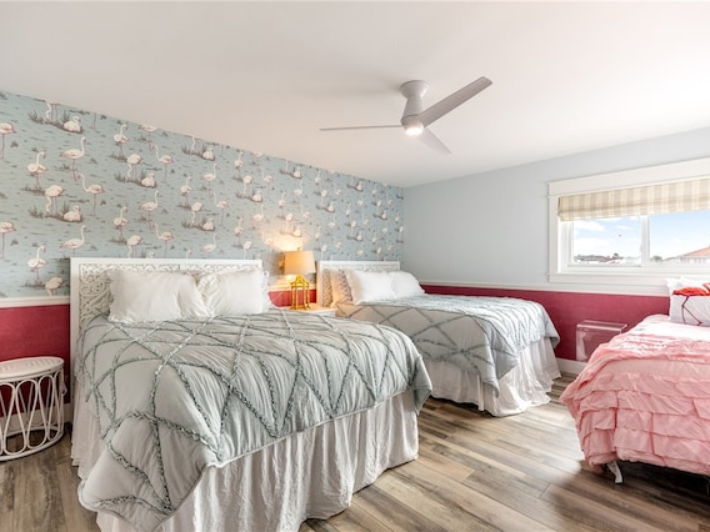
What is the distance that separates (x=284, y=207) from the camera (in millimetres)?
3818

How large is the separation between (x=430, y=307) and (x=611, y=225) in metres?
2.17

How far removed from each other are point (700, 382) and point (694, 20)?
1708 mm

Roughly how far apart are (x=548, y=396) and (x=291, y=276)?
8.92 feet

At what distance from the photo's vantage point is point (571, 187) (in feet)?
12.3

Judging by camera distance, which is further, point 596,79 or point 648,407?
point 596,79

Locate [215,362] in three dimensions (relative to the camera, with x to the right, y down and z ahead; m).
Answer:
(-0.57, 0.39, 1.41)

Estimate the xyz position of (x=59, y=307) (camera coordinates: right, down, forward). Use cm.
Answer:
(-213, 30, 247)

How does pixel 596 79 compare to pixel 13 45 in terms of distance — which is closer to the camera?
pixel 13 45

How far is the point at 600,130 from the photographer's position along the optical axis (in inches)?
122

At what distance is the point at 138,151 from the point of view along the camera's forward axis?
9.29 feet

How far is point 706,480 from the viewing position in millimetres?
1915

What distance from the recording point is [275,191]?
374 cm

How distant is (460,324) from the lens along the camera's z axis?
2.86 meters

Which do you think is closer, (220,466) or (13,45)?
(220,466)

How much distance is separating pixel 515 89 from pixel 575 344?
271 centimetres

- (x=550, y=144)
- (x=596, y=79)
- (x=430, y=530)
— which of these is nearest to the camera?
(x=430, y=530)

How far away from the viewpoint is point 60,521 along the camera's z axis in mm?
1524

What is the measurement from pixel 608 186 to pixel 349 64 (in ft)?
9.69

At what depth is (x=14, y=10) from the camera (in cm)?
158

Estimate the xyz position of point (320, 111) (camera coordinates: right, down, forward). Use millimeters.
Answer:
(-262, -1151, 2624)

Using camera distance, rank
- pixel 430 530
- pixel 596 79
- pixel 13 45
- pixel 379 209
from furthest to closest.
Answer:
pixel 379 209 > pixel 596 79 > pixel 13 45 > pixel 430 530

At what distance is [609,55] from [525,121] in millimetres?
895
